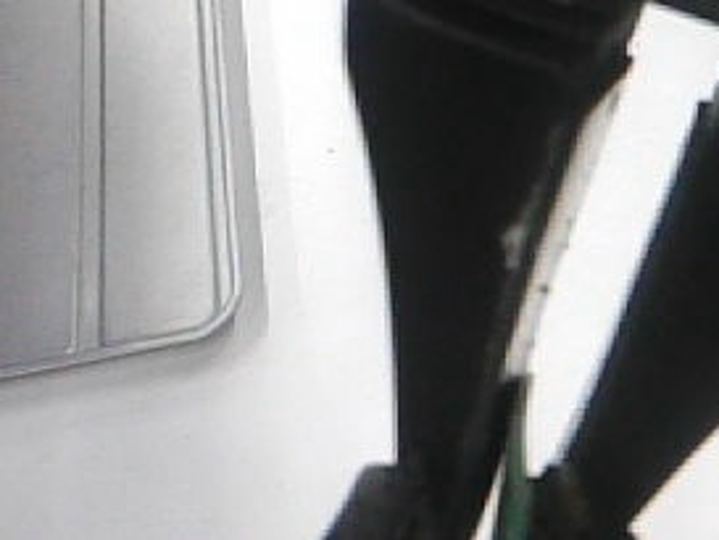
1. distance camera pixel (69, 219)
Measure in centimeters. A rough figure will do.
42 centimeters
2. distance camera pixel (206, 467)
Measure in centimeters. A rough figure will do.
37 centimeters
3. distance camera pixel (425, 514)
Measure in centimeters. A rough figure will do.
10 centimeters
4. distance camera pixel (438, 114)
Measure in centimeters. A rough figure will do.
12 centimeters
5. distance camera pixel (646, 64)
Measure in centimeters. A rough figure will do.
43 centimeters
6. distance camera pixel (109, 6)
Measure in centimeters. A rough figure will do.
47 centimeters
